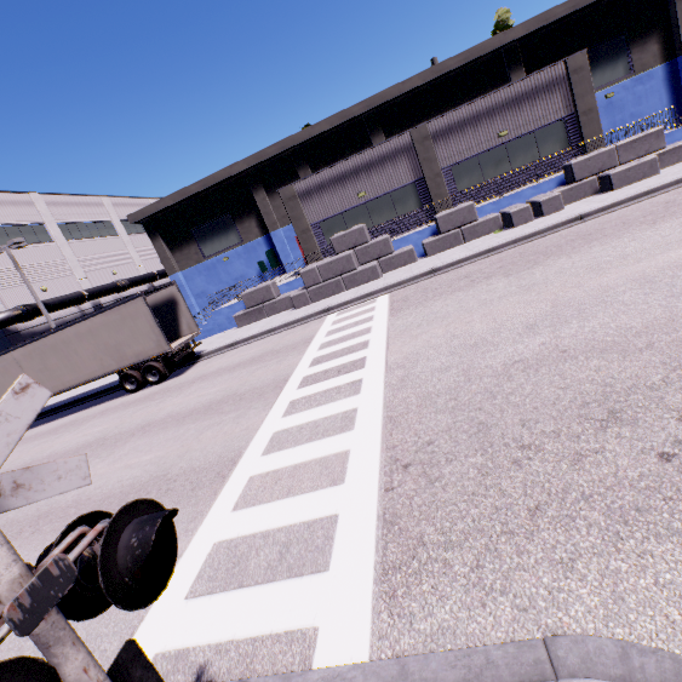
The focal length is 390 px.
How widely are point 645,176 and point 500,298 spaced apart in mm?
12809

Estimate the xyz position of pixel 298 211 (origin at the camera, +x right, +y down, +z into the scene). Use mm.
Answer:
(-2496, -7684, 22681)

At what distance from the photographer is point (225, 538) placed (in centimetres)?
543

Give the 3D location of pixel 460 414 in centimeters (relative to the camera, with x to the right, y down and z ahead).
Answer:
(184, 113, 599)

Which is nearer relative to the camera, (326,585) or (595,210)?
(326,585)

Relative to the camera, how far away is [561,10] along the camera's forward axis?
23895 millimetres

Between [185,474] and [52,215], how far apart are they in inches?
1377

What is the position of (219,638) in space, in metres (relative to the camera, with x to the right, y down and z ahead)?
(-1.21, 2.98, 3.97)

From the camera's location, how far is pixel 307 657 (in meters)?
3.45

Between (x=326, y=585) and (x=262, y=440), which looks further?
(x=262, y=440)

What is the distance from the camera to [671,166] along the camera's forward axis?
17.4 m

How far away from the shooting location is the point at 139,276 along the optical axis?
37.9m

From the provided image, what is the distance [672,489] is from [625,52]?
33.6 m

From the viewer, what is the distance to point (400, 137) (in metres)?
20.9

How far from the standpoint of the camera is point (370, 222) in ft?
74.4

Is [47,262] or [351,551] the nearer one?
[351,551]

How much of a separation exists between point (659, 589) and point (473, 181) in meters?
21.9

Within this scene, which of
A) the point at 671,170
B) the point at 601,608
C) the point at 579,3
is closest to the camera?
the point at 601,608

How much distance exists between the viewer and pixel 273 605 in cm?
410

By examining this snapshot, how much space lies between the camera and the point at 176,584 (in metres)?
4.96

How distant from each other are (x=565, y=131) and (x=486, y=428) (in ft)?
69.9

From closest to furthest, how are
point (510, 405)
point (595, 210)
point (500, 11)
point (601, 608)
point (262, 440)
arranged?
point (601, 608) → point (510, 405) → point (262, 440) → point (595, 210) → point (500, 11)

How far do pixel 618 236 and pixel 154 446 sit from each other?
14.4 metres
